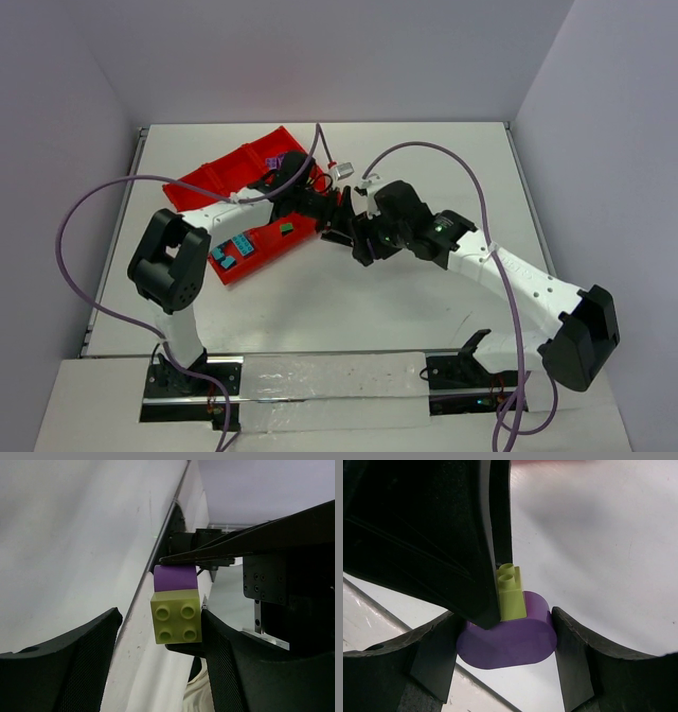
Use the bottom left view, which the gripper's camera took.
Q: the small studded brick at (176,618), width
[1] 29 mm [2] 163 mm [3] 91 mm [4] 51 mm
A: 1
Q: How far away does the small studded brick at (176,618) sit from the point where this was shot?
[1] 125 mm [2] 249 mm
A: 1
